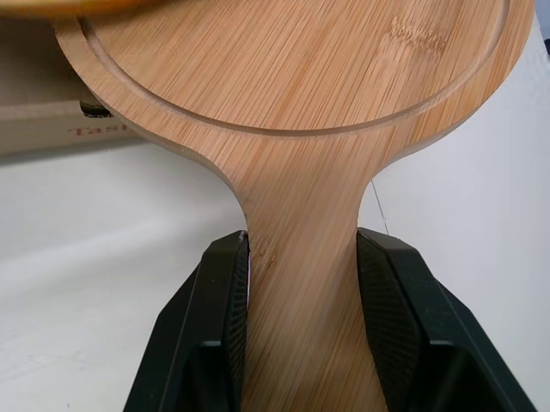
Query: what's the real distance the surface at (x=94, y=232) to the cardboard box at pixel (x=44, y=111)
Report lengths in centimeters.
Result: About 6.1 cm apart.
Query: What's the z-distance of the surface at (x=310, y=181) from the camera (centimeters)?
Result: Somewhere near 10.1 cm.
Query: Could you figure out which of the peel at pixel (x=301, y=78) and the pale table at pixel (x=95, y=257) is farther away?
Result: It would be the pale table.
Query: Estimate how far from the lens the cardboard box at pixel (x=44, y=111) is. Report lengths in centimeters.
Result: 12.9 cm.
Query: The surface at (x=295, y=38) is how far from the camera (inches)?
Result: It's roughly 4.8 in from the lens.
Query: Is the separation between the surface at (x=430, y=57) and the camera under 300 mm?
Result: yep
